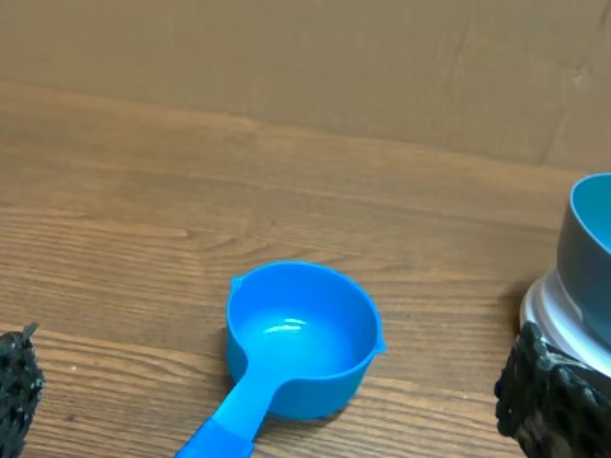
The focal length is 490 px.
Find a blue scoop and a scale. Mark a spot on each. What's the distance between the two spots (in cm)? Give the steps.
Blue scoop: at (306, 343), depth: about 30.6 cm
Scale: at (548, 309), depth: about 31.9 cm
Offset in the image plane: about 16.0 cm
Depth offset = 31.9 - 30.6 = 1.3 cm
Straight-line distance = sqrt(offset in the image plane^2 + depth offset^2) = sqrt(16.0^2 + 1.3^2) = 16.1 cm
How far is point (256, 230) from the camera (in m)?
0.414
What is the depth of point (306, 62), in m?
0.581
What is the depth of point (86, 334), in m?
0.299
